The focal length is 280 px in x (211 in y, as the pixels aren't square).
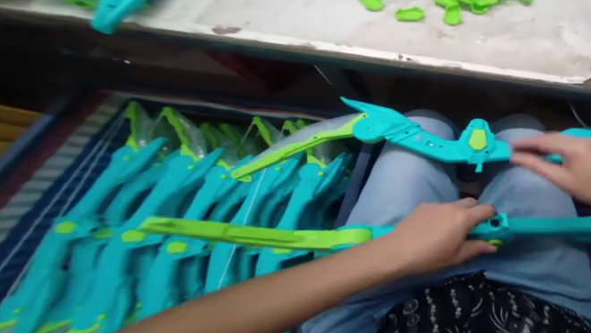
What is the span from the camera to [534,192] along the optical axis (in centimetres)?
32.9

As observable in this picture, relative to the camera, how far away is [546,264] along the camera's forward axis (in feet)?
1.035

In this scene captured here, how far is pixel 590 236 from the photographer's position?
0.898 ft

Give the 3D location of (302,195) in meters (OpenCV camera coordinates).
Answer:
(0.014, 0.075, 0.679)

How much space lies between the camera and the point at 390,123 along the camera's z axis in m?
0.404

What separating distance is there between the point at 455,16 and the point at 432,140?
9.27 inches

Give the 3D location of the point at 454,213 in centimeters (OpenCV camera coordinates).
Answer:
(14.3, 7.2, 28.2)

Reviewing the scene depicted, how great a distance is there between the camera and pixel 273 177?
0.756 m

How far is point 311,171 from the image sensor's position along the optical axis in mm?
677

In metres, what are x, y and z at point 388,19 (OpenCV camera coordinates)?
(0.092, -0.247, 0.342)

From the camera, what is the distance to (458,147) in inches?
14.29

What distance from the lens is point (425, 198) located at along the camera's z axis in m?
0.404

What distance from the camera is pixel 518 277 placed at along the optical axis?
32.6 cm

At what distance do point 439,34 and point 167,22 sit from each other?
337 mm

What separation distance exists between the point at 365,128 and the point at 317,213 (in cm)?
39.8
